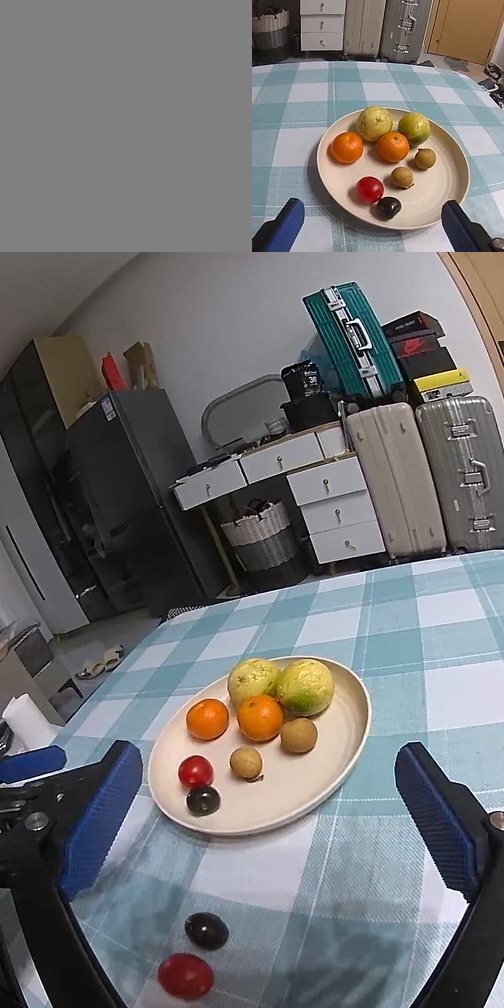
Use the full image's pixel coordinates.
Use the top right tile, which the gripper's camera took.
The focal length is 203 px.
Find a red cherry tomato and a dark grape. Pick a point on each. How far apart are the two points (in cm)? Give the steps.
Red cherry tomato: at (369, 190), depth ≈ 21.1 cm
Dark grape: at (389, 208), depth ≈ 20.2 cm
Offset in the image plane ≈ 2.7 cm
Depth offset = 21.1 − 20.2 = 0.9 cm
Total distance = √(offset in the image plane² + depth offset²) = √(2.7² + 0.9²) = 2.8 cm
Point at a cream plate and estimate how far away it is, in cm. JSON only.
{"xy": [435, 194], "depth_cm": 24.4}
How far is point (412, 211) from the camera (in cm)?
22.5
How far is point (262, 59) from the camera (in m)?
1.423
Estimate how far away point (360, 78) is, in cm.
44.1
